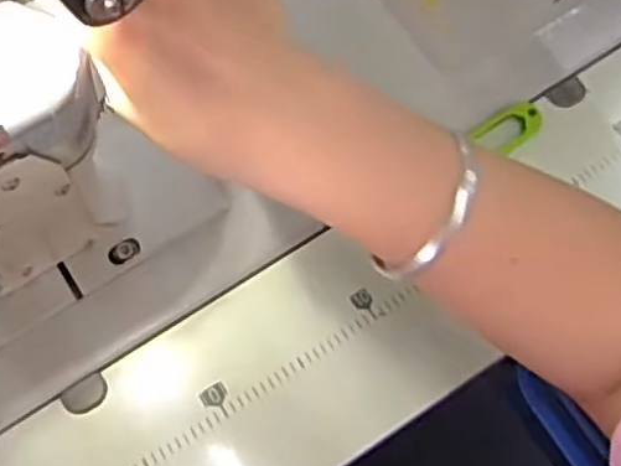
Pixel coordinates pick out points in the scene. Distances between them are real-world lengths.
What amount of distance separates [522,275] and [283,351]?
0.569 feet

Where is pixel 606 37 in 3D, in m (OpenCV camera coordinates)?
(0.192, -0.128, 0.551)

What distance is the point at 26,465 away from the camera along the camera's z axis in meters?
0.412

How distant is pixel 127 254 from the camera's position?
442 mm

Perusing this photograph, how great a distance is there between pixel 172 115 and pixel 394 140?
0.081m

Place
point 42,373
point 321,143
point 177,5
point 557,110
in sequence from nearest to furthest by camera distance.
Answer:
1. point 177,5
2. point 321,143
3. point 42,373
4. point 557,110

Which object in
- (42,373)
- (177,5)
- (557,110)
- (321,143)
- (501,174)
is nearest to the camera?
(177,5)

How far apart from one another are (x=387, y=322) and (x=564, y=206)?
159 millimetres

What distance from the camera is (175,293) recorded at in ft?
1.464

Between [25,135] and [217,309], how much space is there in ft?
0.617

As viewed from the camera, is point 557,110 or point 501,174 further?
point 557,110

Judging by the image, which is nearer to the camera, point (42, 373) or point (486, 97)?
point (42, 373)

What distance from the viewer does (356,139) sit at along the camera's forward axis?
29.0 cm

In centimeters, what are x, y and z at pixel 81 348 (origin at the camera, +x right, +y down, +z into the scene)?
(-12.7, 6.5, 43.1)

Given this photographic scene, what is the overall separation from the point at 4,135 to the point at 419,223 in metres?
0.157

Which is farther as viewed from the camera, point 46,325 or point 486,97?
point 486,97

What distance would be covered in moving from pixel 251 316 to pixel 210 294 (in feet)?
0.086

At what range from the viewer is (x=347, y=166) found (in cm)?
29.1

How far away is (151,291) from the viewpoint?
1.455 ft

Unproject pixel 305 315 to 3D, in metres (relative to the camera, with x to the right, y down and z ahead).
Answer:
(-0.004, 0.047, 0.455)

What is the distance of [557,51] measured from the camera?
550 mm

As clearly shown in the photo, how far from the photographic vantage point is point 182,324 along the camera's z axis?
44.5cm

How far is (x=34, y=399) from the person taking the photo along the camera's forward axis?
42.1cm
